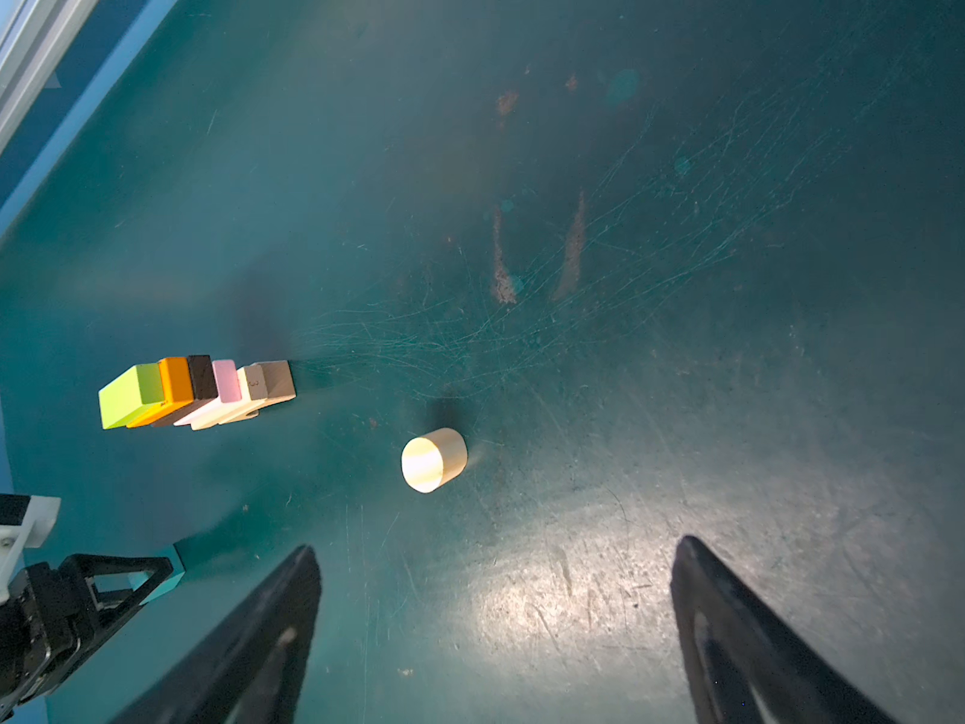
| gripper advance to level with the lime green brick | 146mm. |
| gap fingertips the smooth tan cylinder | 148mm. |
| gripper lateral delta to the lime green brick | Left: 213mm. |
